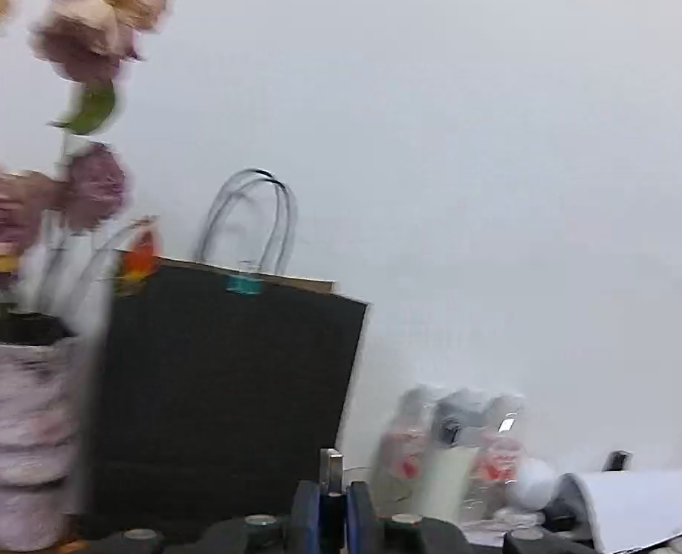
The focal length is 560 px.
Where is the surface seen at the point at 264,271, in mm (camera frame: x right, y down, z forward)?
(-86, -7, 628)

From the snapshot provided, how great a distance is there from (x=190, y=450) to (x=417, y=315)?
1.071ft

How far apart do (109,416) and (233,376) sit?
0.130 metres

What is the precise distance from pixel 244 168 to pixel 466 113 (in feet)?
0.924

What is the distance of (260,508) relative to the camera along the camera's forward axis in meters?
0.554

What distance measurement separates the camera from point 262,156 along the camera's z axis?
60.6 centimetres

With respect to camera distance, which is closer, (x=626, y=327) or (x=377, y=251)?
(x=377, y=251)

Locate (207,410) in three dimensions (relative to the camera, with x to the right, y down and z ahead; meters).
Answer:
(-0.132, 0.130, 0.528)

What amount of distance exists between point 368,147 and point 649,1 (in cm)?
56.3

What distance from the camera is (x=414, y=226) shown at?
674 millimetres

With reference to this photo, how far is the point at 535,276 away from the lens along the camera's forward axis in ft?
2.425

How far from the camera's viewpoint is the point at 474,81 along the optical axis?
0.663 metres

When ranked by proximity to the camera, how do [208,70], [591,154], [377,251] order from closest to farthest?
[208,70], [377,251], [591,154]

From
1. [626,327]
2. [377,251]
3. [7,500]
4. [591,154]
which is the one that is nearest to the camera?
[7,500]

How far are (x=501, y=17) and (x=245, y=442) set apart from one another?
609mm

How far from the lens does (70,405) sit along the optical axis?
50.6 centimetres

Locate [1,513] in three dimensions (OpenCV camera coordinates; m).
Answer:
(-0.362, 0.237, 0.470)

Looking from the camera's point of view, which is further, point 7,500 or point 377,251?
point 377,251

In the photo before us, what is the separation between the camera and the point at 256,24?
22.69 inches

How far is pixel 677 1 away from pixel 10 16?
38.40 inches

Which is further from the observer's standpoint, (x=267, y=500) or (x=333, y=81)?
(x=333, y=81)

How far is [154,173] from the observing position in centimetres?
57.4

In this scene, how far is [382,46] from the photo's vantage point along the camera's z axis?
0.622 meters
